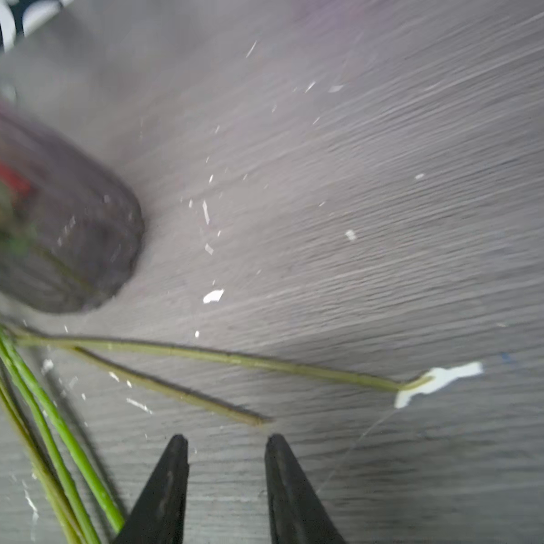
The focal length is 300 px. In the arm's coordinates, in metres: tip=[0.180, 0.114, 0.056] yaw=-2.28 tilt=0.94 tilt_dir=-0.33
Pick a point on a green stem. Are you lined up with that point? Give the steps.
Green stem: pixel (110, 508)
Where the gripper would land, going straight down: (281, 434)
Error right in the image ≈ -0.091 m
Error up in the image ≈ -0.034 m
Image right, in the arm's axes = (cos(yaw), sin(yaw)) = (cos(-2.28), sin(-2.28)) = (-0.651, -0.759)
Image up, in the arm's axes = (-sin(yaw), cos(yaw)) = (0.759, -0.651)
Move = error right · image right + error up · image up = -0.091 · (-0.651, -0.759) + (-0.034) · (0.759, -0.651) = (0.033, 0.091) m
New position = tip + move = (0.180, 0.114) + (0.033, 0.091) = (0.213, 0.205) m
Length of the move = √(0.033² + 0.091²) = 0.097 m
Lined up (within 0.02 m)? 0.097 ≥ 0.02, so no
